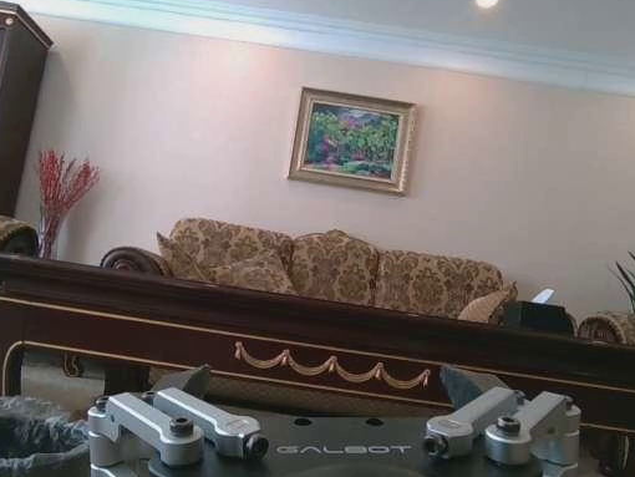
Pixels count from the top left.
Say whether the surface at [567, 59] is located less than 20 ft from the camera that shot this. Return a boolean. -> true
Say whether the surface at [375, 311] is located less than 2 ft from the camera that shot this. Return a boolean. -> false
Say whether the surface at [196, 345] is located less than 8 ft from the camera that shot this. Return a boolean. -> true
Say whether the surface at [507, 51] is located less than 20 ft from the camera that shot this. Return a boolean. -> true
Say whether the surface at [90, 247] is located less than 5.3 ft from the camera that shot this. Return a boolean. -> false
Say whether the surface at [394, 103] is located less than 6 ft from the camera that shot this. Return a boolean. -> false
